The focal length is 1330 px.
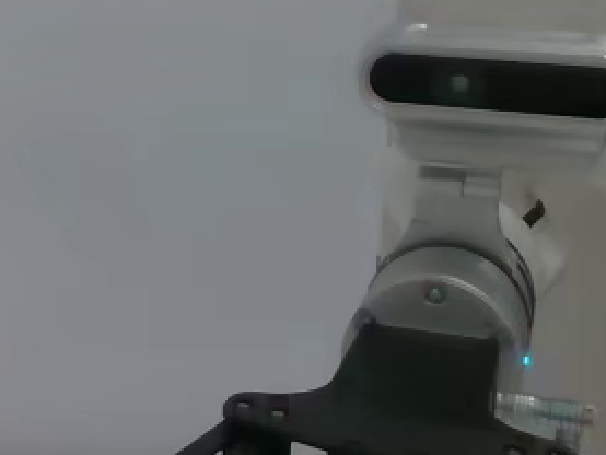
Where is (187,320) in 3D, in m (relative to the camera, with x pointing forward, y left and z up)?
(0.857, 0.074, -0.060)

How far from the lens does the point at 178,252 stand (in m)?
0.850

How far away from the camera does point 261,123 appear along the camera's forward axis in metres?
0.837

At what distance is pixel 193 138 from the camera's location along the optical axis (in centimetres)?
83.9

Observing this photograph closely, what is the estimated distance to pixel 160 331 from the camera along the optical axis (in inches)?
33.79

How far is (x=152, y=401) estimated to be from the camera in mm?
865

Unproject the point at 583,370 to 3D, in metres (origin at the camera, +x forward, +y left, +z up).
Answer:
(1.864, -0.375, -0.191)

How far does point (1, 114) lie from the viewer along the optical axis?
0.839m

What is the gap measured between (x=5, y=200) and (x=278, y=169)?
17.7 cm

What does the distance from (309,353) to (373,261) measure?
2.82 inches

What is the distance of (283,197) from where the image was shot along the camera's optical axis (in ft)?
2.769

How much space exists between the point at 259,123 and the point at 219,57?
0.159 feet

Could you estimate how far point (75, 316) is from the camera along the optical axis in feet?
2.814

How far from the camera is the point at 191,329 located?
2.814ft

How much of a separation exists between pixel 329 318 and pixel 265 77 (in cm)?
15.8

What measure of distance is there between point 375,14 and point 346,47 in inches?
1.06

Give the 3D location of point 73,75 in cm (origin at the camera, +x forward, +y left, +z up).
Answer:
(83.4, 14.6, 9.6)

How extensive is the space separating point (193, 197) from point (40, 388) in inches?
6.31
